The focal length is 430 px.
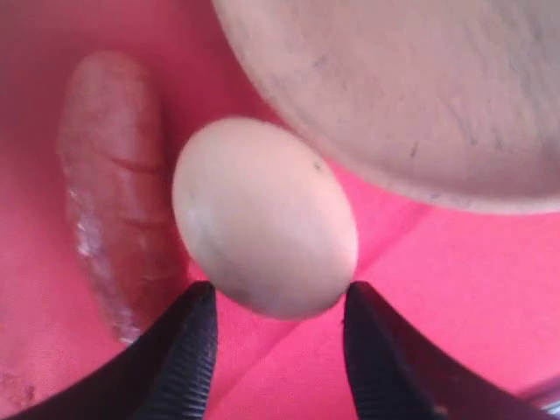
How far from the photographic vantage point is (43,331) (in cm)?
14.9

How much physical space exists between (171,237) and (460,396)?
0.08 m

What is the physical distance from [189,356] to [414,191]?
0.226 ft

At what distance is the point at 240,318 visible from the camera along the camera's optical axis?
14.0 centimetres

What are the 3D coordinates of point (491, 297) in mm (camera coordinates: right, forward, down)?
(62, 127, 31)

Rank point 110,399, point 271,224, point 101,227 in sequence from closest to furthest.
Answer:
point 110,399
point 271,224
point 101,227

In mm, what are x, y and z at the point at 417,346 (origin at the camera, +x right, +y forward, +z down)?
(27, 83, 30)

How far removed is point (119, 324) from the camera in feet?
0.42

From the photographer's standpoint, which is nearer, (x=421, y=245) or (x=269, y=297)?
(x=269, y=297)

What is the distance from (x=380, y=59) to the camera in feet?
0.38

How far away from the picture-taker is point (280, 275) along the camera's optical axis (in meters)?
0.10

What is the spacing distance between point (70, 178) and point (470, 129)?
0.361ft

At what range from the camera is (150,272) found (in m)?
0.12

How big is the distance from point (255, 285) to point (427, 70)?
72 mm

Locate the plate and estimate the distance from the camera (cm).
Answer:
(411, 97), 11.6 cm

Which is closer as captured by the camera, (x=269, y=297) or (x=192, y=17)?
(x=269, y=297)

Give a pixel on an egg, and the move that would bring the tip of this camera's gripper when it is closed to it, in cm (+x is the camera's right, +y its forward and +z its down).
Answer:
(263, 220), offset (-0.5, -2.2, -2.7)

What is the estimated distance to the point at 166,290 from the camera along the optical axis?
4.96 inches

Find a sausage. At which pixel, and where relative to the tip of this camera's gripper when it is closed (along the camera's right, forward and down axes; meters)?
(109,211), offset (-0.048, -0.001, -0.029)

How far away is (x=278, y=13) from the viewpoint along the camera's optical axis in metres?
0.12
